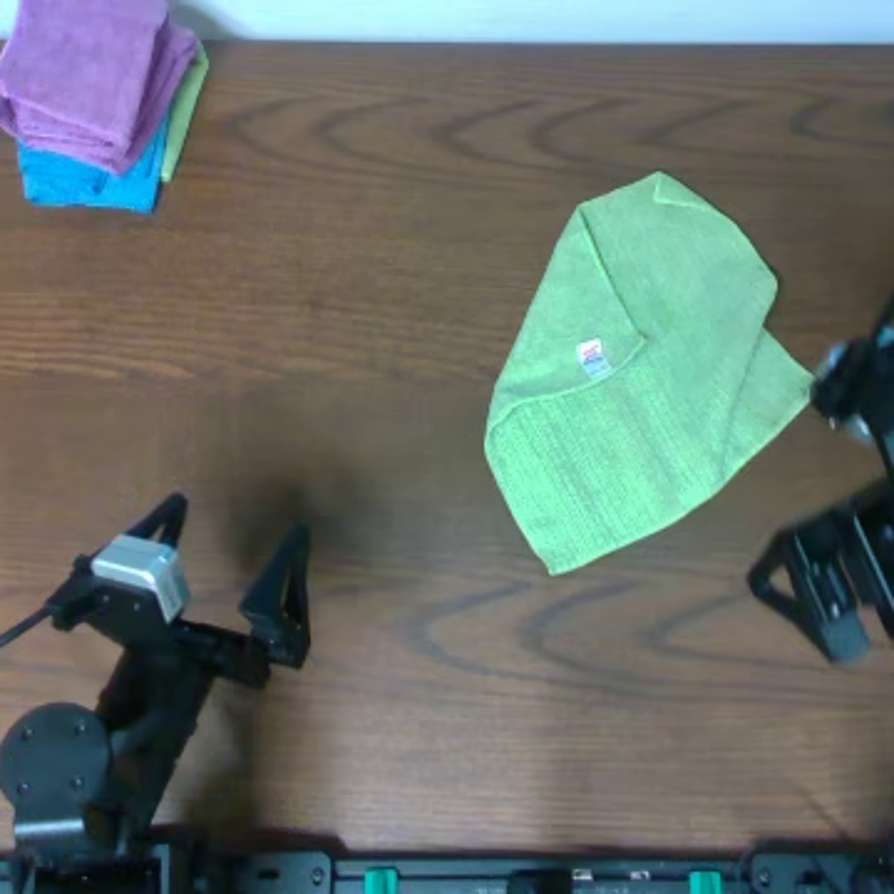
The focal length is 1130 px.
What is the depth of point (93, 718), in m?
0.578
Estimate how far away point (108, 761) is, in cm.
57.0
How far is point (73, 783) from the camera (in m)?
0.565
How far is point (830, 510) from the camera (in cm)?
51.4
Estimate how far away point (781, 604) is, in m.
0.562
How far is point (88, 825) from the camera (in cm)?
56.3
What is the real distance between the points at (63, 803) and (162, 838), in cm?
15.0
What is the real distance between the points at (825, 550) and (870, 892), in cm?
30.7
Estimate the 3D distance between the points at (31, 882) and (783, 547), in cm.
44.5
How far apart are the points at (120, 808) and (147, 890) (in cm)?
4.8
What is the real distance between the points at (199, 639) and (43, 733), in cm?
11.0
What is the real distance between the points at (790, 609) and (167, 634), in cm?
35.6
